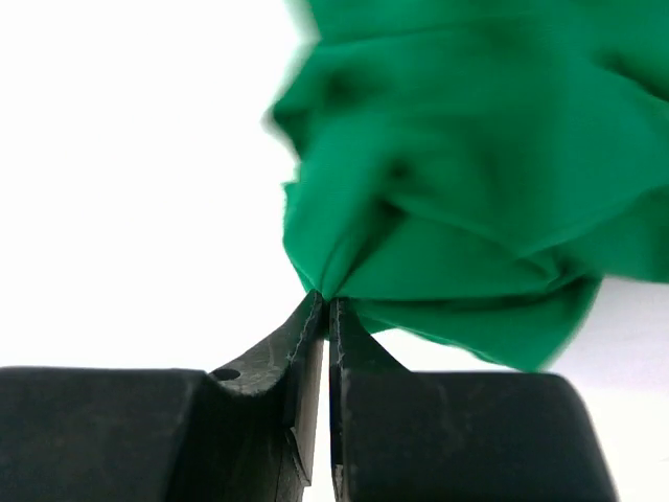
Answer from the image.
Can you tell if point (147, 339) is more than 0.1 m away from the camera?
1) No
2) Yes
2) Yes
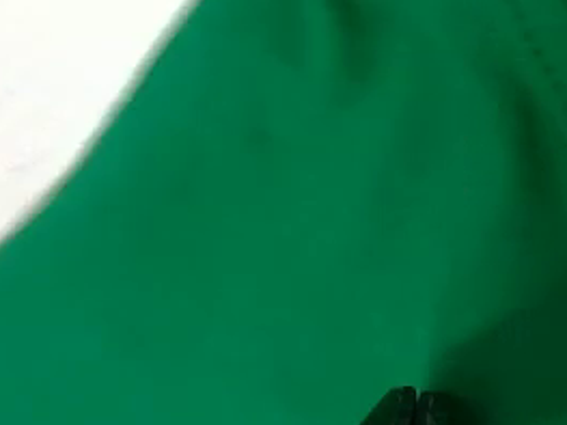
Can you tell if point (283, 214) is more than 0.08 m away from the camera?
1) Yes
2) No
1) Yes
